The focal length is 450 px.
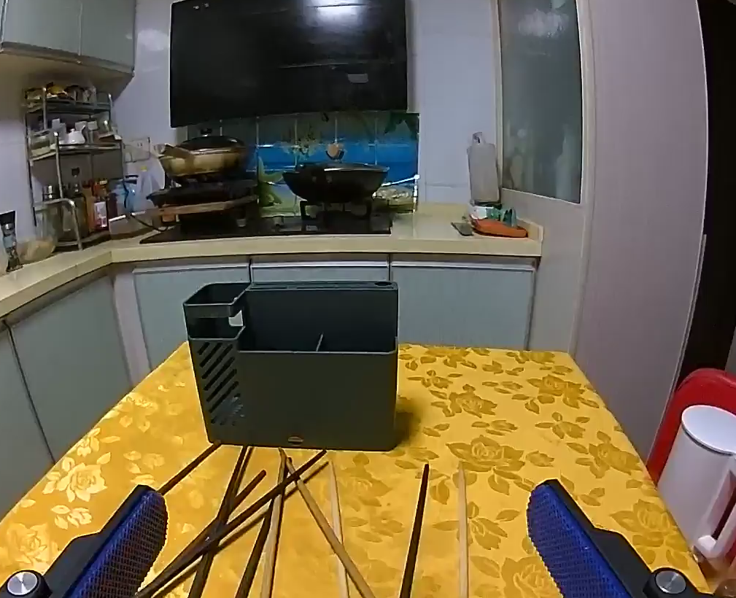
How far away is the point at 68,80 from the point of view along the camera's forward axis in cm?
122.8

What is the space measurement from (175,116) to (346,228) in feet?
2.70

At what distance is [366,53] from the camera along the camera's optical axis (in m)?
1.37

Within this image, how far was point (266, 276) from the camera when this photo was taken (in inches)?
45.78

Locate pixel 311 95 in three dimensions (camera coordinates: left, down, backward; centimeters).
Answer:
(18.2, -70.3, -142.6)

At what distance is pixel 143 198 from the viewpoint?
152.5 cm

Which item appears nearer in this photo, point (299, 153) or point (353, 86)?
point (353, 86)

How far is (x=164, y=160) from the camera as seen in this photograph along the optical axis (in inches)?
50.27

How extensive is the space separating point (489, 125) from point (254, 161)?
0.88 m

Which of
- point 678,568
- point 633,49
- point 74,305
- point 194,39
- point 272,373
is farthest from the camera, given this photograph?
point 194,39

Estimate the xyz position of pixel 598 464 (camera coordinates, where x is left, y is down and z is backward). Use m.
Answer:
(-0.253, 0.170, -0.416)

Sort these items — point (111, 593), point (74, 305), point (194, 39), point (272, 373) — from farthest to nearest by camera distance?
point (194, 39), point (74, 305), point (272, 373), point (111, 593)

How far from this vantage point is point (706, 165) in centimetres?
75.1

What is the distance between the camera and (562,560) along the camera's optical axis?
0.08m

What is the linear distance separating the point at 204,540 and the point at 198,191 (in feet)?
3.70

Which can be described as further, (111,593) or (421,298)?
(421,298)

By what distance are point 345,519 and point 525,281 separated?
3.033 feet

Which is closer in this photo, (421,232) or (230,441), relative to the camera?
(230,441)

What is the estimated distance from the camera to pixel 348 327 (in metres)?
0.46

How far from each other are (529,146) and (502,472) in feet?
3.55

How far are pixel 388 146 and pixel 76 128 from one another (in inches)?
44.78

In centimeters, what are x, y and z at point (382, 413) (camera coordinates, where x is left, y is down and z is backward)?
(-1.5, 11.4, -44.1)

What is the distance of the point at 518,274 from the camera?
113.1cm
